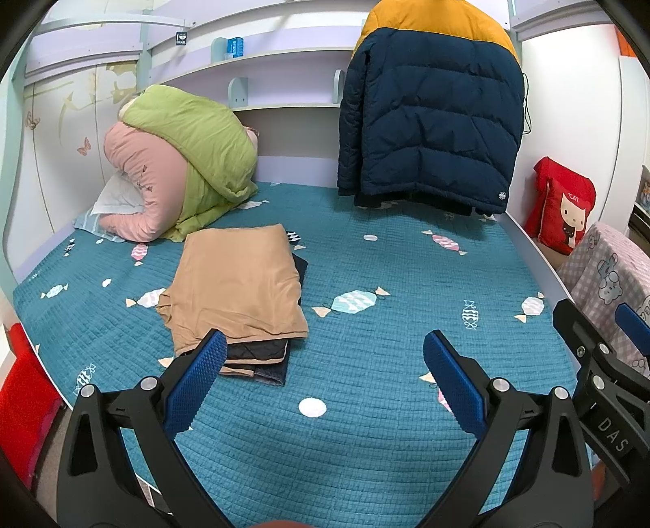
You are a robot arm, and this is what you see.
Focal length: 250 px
Is the green-and-pink duvet @ (x=183, y=163) at less than 36 cm from the camera? (Y/N)
Answer: N
What distance is there between the bed @ (x=366, y=447) and the green-and-pink duvet @ (x=183, y=163) (centimeters)?
Answer: about 84.6 cm
Range to the folded tan garment @ (x=240, y=284) (centimeters)?
Answer: about 39.2 cm
Calculate the distance from the point at (x=502, y=332) to the folded tan garment @ (x=240, y=284). Give it in centimeters.
Answer: about 55.4 cm
Which one's nearer, the bed @ (x=366, y=447) or the point at (x=247, y=248)?
Answer: the bed @ (x=366, y=447)
